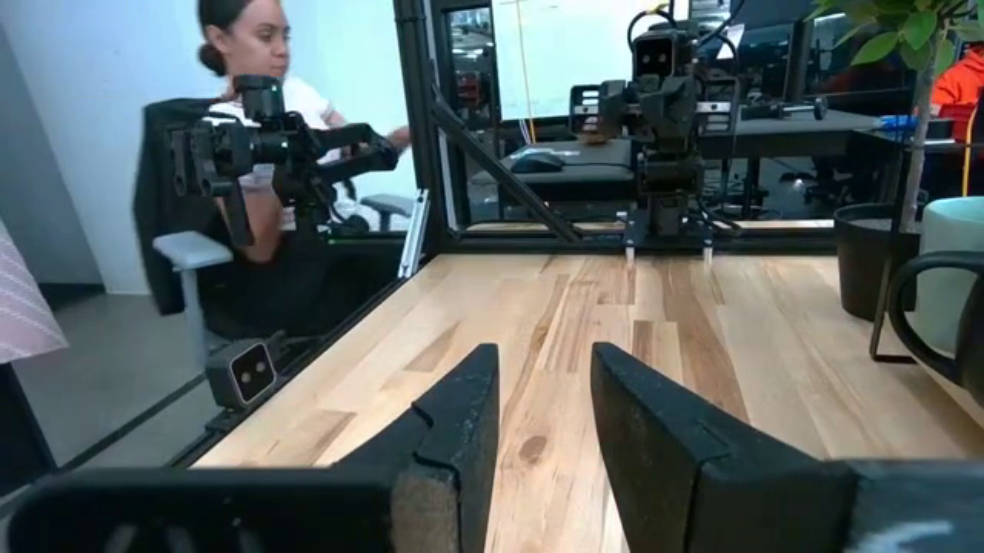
Compared with the jaws, the handle at pixel (941, 260) is off to the right.
In the pointing direction, the distance still to close between the jaws and the white mug is 25 centimetres.
Along where the gripper points, the separation between its tips and the handle at pixel (941, 260) is 19 centimetres.
Centering the tool tip on the white mug calls for a sideways translation of 31 centimetres right.
